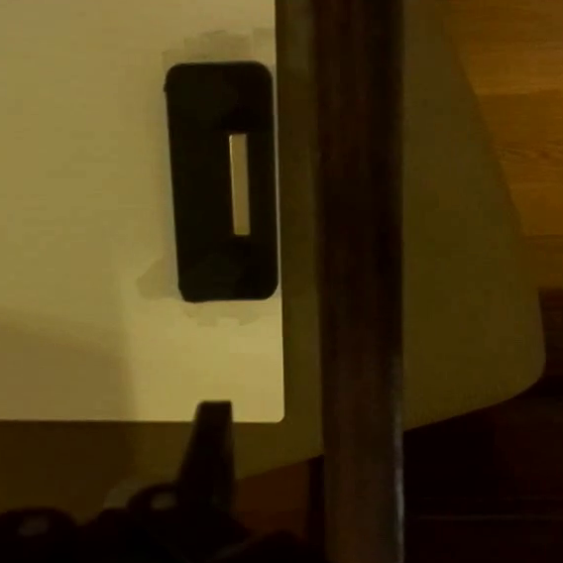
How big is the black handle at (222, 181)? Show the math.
True size ≈ 13.3 cm
Edge pixels: (218, 62), (226, 299)
Size in the image = √((226 − 218)² + (299 − 62)²) = 237 px
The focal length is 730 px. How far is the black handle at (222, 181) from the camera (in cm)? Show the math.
Depth = focal length × true size / size in the image = 730 × 13.3 / 237 = 41.0 cm
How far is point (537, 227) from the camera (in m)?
0.917
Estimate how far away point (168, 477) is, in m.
0.508
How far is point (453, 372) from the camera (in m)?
0.479
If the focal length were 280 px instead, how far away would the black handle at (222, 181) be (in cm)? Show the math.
Depth = focal length × true size / size in the image = 280 × 13.3 / 237 = 15.7 cm
